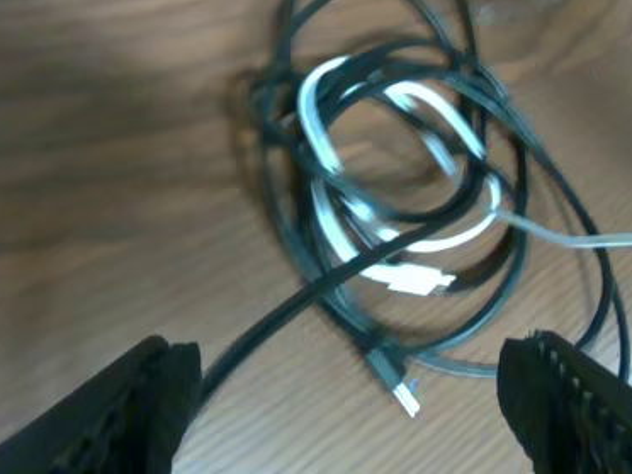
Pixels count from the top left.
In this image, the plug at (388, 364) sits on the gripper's right.
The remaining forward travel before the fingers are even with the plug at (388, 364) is 8.7 cm.
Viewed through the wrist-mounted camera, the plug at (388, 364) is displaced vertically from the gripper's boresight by 8.9 cm down.
